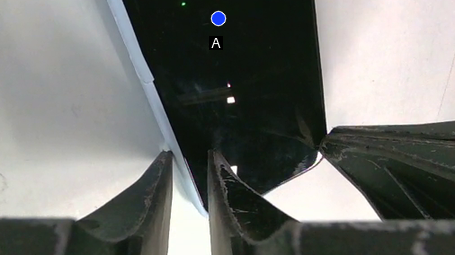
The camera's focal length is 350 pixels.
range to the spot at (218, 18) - 135mm
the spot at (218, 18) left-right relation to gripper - Right
